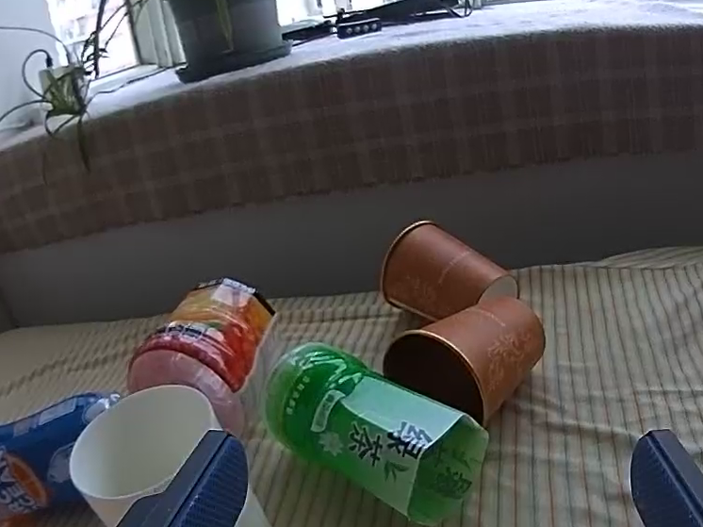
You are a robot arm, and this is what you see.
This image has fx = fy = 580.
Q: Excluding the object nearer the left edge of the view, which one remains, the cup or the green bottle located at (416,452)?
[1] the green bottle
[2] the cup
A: 1
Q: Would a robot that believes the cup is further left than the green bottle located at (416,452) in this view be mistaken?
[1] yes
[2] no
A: 2
